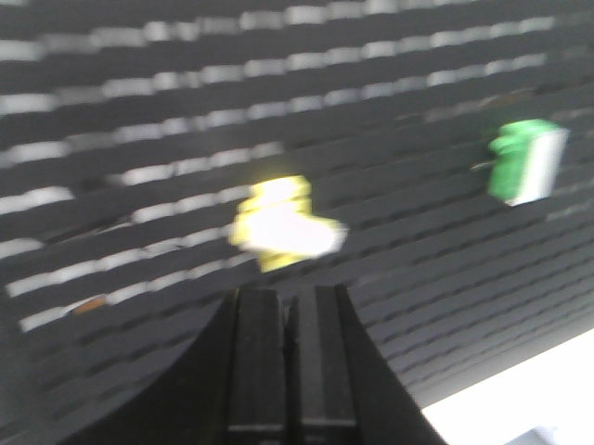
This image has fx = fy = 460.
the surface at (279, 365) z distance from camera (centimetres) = 8.1
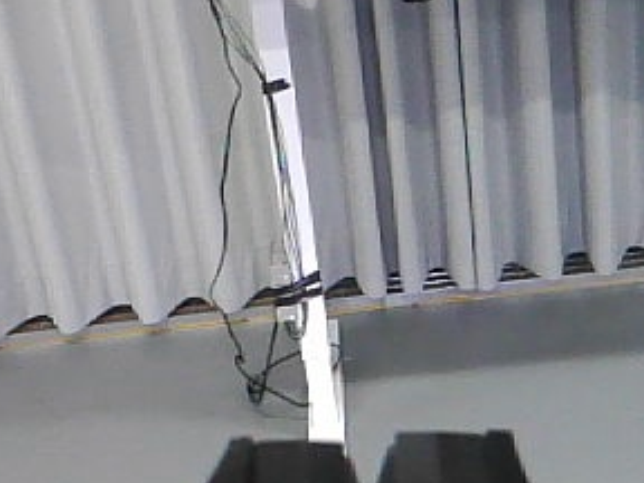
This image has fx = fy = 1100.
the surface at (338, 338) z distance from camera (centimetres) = 213.8
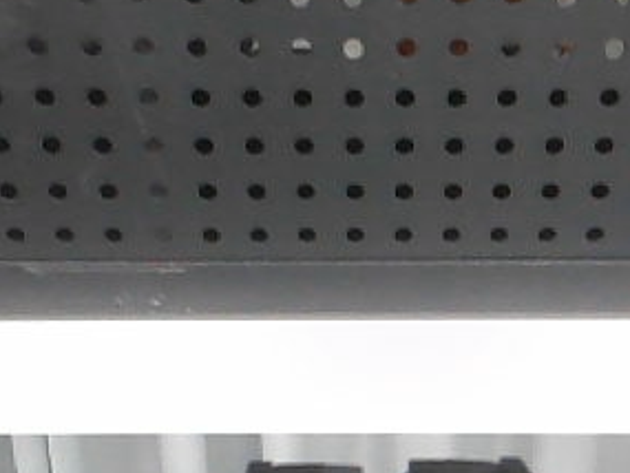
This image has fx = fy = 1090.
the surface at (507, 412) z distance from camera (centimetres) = 36.1
